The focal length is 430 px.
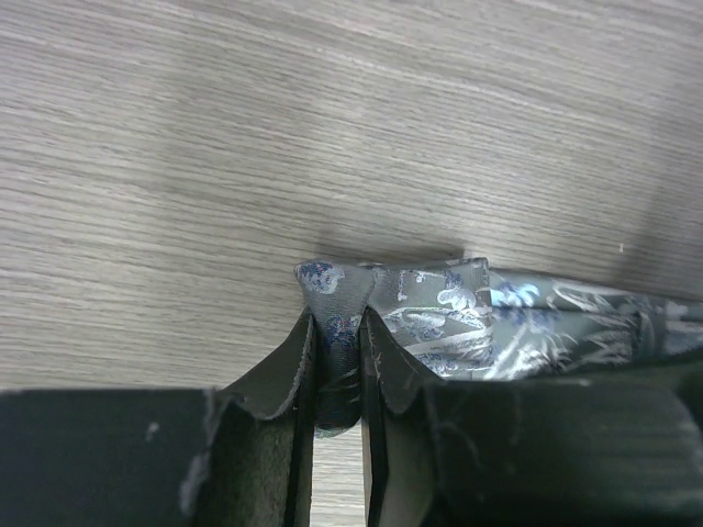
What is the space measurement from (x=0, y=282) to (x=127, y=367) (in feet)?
0.180

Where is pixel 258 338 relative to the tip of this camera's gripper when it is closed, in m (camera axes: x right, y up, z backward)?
(-0.036, -0.012, -0.030)

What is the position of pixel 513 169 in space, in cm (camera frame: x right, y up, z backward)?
(6.8, 4.1, -18.2)

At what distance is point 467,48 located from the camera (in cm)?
16.8

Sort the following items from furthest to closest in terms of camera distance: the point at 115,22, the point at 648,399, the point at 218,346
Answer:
the point at 218,346 → the point at 115,22 → the point at 648,399

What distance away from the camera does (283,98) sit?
161 mm

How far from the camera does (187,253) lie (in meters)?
0.167

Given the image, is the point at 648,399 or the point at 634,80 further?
the point at 634,80

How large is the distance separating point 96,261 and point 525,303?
176 mm

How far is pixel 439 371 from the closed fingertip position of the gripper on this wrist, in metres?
0.046

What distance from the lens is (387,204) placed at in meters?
0.176

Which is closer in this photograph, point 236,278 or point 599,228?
point 236,278

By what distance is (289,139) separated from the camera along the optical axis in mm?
164

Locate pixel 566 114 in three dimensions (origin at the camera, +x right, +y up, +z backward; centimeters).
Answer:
(9.0, 6.4, -18.0)

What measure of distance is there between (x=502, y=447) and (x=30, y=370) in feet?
0.638

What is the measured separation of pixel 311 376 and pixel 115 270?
0.114 meters

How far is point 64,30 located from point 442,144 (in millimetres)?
141

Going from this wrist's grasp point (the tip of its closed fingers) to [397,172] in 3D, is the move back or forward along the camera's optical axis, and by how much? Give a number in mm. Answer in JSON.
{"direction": "forward", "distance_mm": 24}

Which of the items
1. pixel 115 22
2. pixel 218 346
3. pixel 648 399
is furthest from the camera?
pixel 218 346

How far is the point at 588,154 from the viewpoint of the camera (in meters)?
0.185

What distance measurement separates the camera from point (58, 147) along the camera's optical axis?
15.2 centimetres

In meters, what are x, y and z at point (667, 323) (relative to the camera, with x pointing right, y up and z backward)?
(0.147, -0.027, -0.200)

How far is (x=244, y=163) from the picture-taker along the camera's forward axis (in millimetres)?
164

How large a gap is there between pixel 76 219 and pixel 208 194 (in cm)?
4.8

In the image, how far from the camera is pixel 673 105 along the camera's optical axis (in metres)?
0.187

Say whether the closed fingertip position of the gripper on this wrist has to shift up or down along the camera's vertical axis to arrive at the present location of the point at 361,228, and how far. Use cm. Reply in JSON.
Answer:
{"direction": "up", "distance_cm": 3.3}
